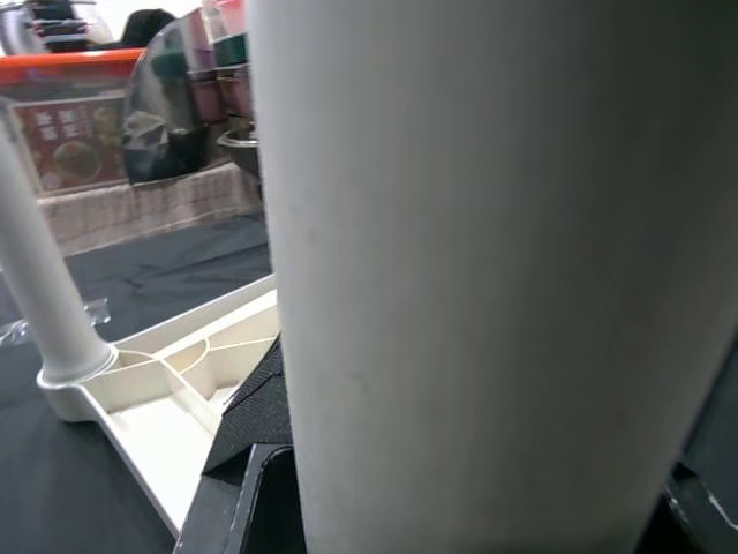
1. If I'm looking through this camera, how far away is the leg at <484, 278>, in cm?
approximately 4.3 centimeters
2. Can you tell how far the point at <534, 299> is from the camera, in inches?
approximately 1.7 inches
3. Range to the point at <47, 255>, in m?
approximately 0.308 meters
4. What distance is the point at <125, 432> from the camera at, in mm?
approximately 293 millimeters
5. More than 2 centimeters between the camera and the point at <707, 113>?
yep
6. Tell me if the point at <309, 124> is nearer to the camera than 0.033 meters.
nope
